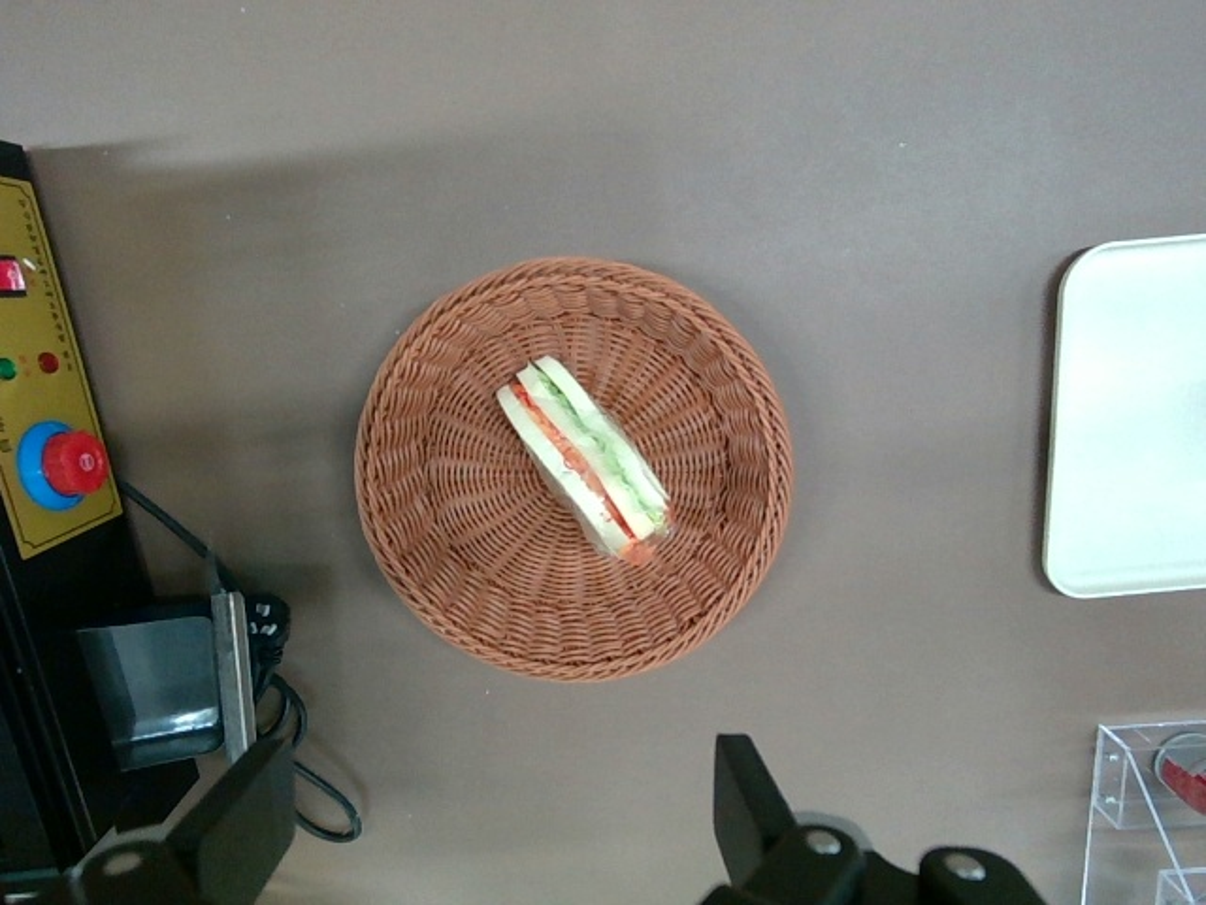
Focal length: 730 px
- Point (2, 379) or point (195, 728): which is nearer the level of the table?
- It's point (195, 728).
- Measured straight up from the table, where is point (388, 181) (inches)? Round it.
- It's 0 in up.
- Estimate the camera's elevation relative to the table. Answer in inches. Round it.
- The camera is at 21 in.
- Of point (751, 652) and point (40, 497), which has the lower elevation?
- It's point (751, 652).
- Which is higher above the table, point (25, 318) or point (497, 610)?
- Point (25, 318) is higher.
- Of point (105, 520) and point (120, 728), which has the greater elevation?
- Point (120, 728) is higher.
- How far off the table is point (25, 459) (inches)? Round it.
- Its height is 4 in.
